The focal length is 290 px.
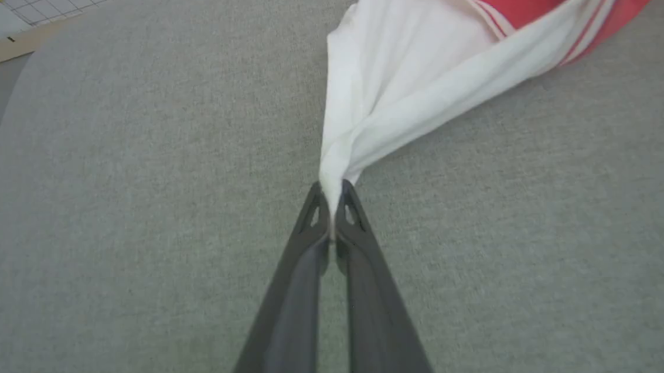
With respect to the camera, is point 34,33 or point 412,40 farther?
point 34,33

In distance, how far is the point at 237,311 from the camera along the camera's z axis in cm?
13.0

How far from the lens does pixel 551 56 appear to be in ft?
0.434

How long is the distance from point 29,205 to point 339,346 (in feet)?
0.707

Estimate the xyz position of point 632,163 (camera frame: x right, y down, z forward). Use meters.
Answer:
(0.132, -0.010, 0.123)

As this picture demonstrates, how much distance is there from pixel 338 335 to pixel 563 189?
4.51 inches

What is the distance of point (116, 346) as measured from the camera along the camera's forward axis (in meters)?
0.135

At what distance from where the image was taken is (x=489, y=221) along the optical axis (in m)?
0.125

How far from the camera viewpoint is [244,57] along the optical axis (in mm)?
174

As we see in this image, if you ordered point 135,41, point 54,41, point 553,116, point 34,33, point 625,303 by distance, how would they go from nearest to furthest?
1. point 625,303
2. point 553,116
3. point 135,41
4. point 54,41
5. point 34,33

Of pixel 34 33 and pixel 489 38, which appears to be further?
pixel 34 33

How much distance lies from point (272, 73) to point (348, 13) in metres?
0.060

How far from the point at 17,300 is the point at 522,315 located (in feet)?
0.857

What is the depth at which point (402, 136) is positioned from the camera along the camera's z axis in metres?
0.128

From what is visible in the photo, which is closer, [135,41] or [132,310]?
[132,310]

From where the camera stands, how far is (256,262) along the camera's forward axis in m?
0.135

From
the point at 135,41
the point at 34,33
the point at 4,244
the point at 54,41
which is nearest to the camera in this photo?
the point at 4,244

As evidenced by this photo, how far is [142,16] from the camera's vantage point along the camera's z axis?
8.32 inches

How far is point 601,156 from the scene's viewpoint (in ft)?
0.412

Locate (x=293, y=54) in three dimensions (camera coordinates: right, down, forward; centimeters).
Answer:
(-2.3, -8.1, 16.8)

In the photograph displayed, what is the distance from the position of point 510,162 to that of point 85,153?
246mm

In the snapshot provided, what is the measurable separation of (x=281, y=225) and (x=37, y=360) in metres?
0.151

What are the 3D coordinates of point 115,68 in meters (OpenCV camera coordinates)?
(-0.160, -0.087, 0.195)
